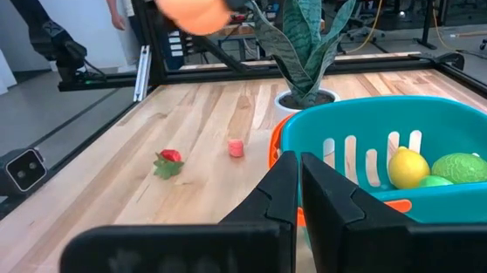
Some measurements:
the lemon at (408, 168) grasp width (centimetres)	3.8
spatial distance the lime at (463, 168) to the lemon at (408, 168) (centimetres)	4.9
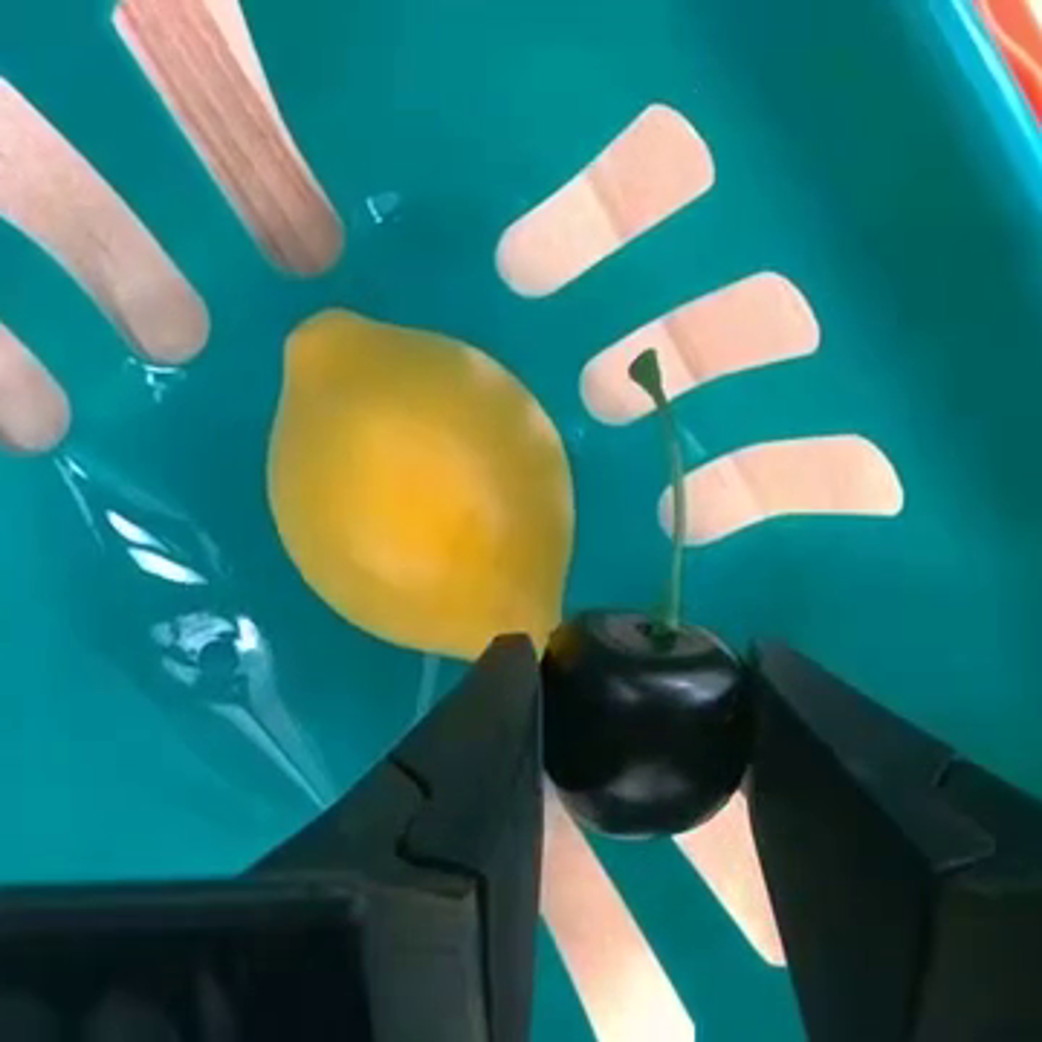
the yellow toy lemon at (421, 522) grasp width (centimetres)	5.3
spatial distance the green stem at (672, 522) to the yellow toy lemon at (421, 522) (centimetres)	4.5
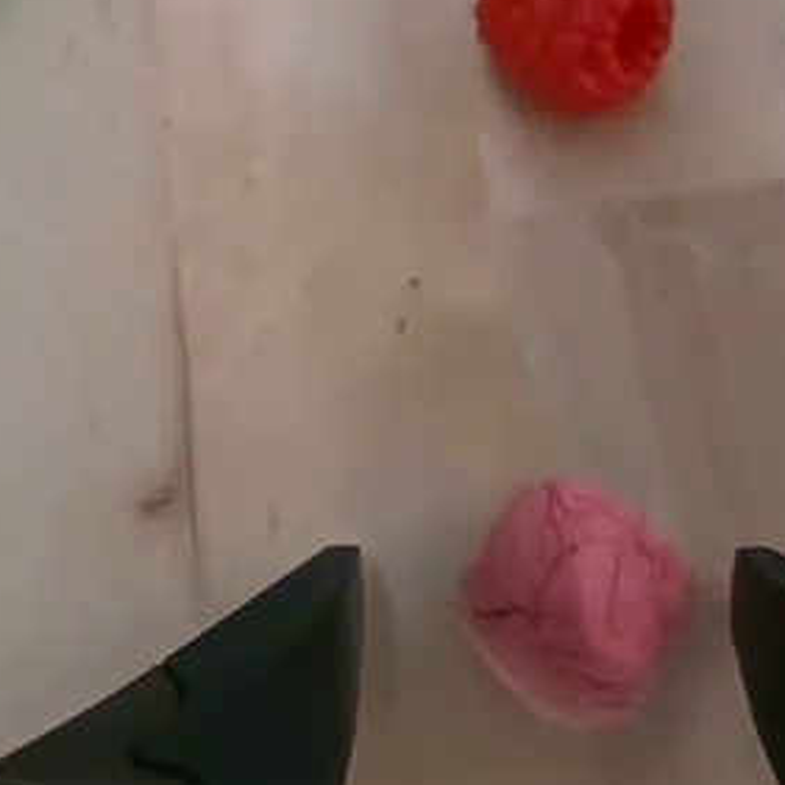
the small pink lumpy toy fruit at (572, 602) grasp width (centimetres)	2.4
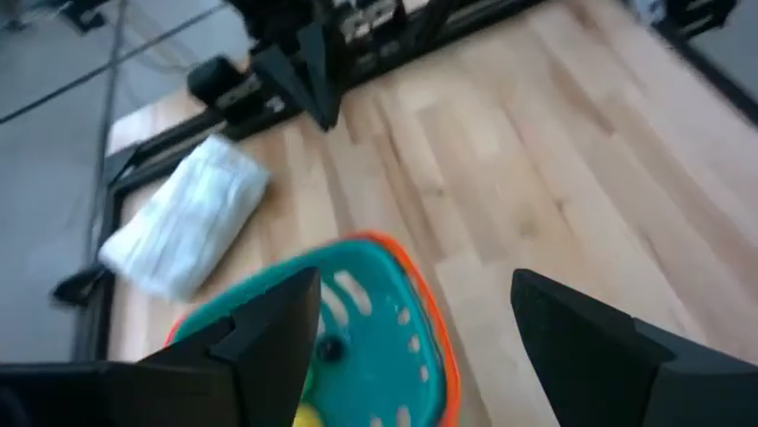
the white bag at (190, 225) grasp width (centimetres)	11.7
